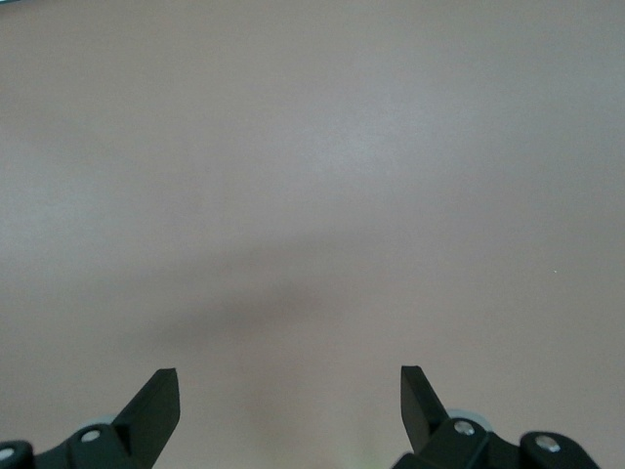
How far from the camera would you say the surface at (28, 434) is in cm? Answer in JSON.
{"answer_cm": 70.0}
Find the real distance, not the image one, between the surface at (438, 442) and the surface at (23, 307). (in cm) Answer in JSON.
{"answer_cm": 80.2}
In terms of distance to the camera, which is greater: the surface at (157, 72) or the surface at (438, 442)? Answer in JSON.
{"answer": "surface at (157, 72)"}
